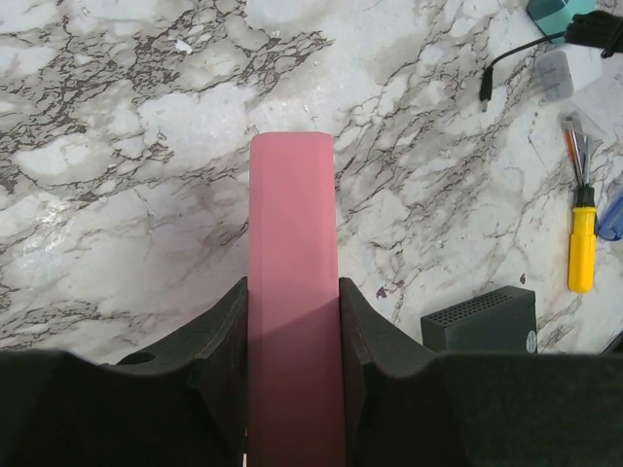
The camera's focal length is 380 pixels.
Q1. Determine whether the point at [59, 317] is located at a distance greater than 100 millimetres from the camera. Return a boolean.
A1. true

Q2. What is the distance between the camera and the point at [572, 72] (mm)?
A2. 304 millimetres

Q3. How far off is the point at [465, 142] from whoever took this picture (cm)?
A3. 29.6 centimetres

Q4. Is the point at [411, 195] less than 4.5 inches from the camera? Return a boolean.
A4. false

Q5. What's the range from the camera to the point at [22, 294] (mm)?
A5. 180 millimetres

